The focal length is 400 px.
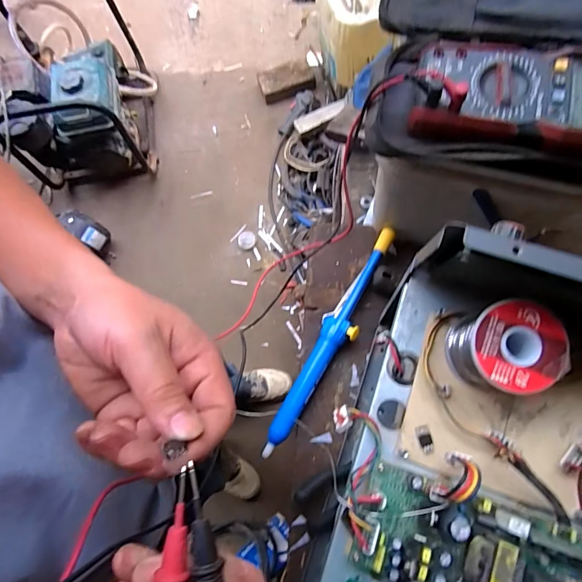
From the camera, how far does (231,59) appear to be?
180.9 cm

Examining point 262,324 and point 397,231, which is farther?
point 262,324

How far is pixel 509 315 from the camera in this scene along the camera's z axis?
0.859ft

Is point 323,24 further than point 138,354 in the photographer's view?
Yes

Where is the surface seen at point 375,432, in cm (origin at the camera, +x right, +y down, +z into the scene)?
(6.7, 11.1, 30.8)

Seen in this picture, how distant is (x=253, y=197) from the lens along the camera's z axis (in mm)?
1430

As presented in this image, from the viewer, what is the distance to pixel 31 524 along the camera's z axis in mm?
236

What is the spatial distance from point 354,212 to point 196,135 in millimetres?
1128

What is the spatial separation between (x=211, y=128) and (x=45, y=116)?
21.43 inches

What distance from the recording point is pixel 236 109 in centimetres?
152.1

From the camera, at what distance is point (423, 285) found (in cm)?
34.4

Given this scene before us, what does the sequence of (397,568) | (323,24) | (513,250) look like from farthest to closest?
(323,24), (397,568), (513,250)

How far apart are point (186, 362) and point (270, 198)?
124.8 centimetres

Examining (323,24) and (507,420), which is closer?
(507,420)

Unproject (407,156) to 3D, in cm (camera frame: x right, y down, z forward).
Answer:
(9.8, -11.1, 34.1)

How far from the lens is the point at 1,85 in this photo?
1.17 m

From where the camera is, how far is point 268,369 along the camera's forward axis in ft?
4.02

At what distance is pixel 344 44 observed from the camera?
4.030 ft

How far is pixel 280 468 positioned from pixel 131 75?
1.43 meters

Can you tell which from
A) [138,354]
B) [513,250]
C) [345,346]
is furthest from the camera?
[345,346]

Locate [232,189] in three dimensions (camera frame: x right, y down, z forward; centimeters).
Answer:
(-20.3, -34.9, 144.3)

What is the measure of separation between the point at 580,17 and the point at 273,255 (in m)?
1.06

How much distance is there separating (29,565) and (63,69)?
131.9cm
